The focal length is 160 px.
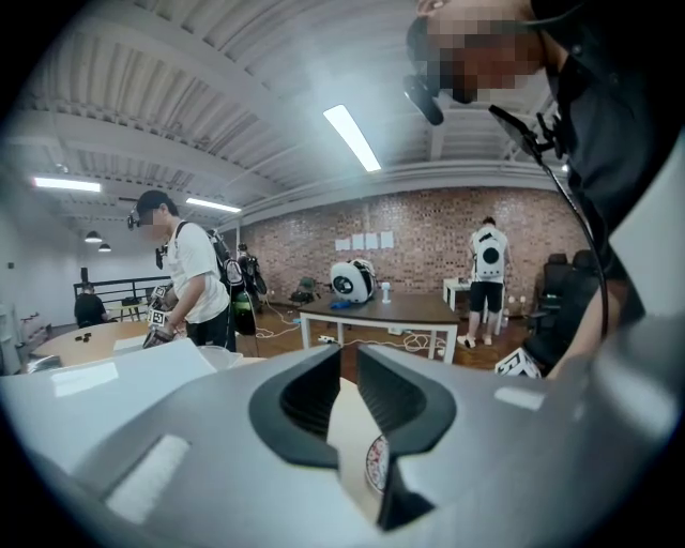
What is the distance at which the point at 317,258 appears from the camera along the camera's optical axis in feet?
10.982

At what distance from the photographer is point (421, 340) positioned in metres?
1.899

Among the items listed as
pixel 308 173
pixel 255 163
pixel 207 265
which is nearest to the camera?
pixel 207 265

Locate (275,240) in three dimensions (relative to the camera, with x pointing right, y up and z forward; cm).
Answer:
(-168.7, 64.6, 376.4)

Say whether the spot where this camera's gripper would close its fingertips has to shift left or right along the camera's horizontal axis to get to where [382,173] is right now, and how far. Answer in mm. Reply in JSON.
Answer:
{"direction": "right", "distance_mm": 611}

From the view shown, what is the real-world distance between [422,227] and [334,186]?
69.80 inches

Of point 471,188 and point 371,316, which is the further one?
point 471,188

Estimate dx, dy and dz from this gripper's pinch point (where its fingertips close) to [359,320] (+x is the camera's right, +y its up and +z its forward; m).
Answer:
(0.091, -0.312, 0.949)

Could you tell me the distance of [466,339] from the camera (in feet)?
5.405

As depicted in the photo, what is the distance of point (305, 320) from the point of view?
1250 millimetres

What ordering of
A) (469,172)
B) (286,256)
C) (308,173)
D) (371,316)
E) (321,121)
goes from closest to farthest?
(371,316)
(321,121)
(469,172)
(308,173)
(286,256)

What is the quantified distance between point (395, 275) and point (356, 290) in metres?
1.734

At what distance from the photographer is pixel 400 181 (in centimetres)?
263.7

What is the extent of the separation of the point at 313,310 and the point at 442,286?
2.342 meters

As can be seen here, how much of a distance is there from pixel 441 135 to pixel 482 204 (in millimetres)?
1441

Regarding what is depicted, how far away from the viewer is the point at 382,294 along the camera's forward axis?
5.288ft

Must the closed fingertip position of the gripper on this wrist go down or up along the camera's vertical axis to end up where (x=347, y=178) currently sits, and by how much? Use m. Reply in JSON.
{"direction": "up", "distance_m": 1.556}

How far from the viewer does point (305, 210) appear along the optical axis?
3.420 m

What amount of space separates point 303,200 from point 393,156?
205.4 centimetres

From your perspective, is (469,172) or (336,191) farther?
(336,191)

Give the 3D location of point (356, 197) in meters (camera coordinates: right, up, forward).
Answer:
(0.238, 1.328, 2.959)

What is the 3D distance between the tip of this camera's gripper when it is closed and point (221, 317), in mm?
1036

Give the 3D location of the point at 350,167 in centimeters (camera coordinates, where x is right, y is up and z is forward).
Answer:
(11.5, 190.0, 281.9)

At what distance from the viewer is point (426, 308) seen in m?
1.094

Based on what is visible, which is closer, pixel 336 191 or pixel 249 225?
pixel 336 191

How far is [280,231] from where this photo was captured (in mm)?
3688

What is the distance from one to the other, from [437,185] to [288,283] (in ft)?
11.944
